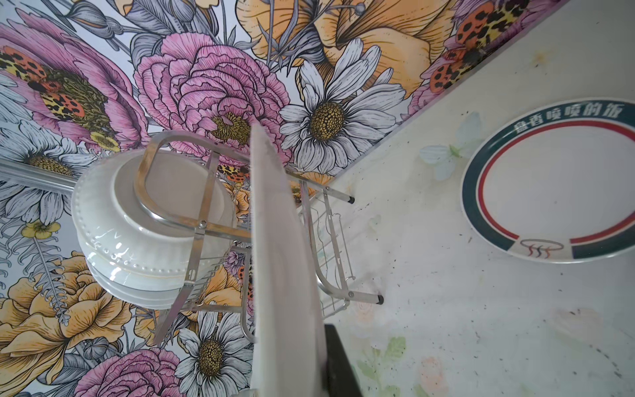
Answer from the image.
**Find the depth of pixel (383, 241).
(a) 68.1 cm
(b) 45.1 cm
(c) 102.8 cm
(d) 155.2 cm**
(b)

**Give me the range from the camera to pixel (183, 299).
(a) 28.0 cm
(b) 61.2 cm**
(a)

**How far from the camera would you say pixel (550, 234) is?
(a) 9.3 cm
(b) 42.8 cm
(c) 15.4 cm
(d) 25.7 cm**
(d)

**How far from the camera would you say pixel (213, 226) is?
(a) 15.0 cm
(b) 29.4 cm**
(b)

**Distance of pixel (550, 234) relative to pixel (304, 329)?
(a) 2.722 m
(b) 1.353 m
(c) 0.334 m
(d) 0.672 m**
(c)

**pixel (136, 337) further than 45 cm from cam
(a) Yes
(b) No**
(a)

